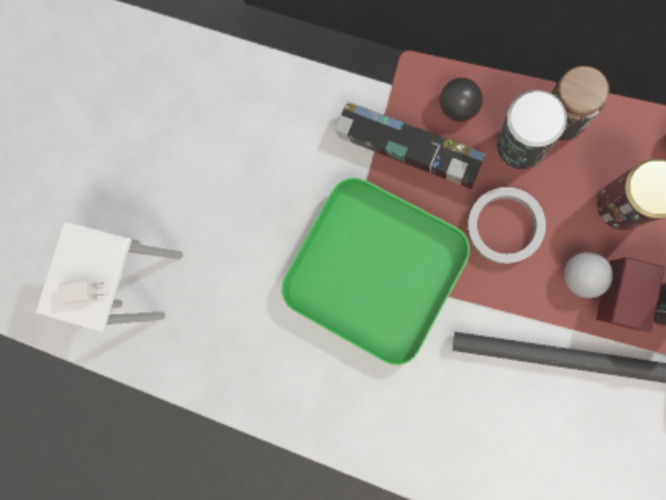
Input: nearer the camera? the spot at <415, 284> or the can at pixel <531, 128>
Output: the can at pixel <531, 128>
Input: What's the camera depth reading for the block at pixel <631, 294>? Write numbers in words.
Output: sixty-one centimetres
Input: Determine whether the spot at <624, 41> or the tray at pixel <375, 270> is closer to the camera.
Output: the tray at pixel <375, 270>
Input: Compute the depth of the spot at <61, 273> in camera coordinates. Write numbers in words.
Output: sixty-seven centimetres
Input: What's the distance between the block at pixel <631, 294> and the tray at pixel <375, 270>? Write numbers in words.
Output: thirty-two centimetres
Input: How far away from the viewer does the spot at <48, 281> sit? Write numbers in words.
Output: sixty-seven centimetres
